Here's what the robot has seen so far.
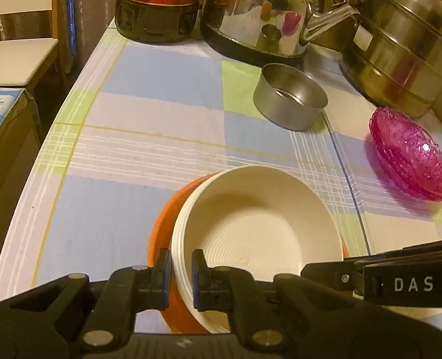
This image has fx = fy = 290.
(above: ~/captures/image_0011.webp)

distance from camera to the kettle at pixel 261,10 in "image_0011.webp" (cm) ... 43.8
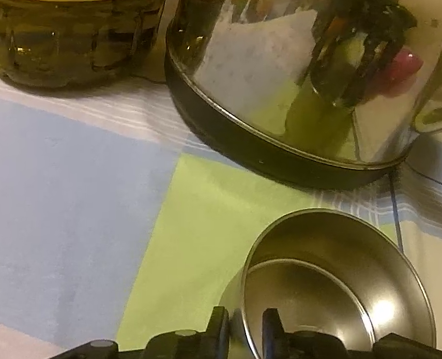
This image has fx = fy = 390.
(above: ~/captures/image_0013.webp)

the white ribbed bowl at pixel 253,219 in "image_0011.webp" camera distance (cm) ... 21.3
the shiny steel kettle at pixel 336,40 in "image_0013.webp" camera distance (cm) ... 21.2
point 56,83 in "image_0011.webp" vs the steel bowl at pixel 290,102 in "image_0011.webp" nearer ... steel bowl at pixel 290,102 in "image_0011.webp"
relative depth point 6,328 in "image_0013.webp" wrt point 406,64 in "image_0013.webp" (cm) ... -5.2
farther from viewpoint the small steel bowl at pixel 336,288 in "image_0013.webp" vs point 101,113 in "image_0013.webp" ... point 101,113 in "image_0013.webp"
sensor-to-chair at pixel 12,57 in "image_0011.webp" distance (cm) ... 90.3
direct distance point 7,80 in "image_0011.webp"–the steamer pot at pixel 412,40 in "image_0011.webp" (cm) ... 121.7
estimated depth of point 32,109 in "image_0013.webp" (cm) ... 25.8
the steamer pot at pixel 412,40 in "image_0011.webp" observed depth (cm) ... 41.0
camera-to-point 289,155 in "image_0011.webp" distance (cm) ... 38.4
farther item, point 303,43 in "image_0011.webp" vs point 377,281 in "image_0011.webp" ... point 303,43 in "image_0011.webp"
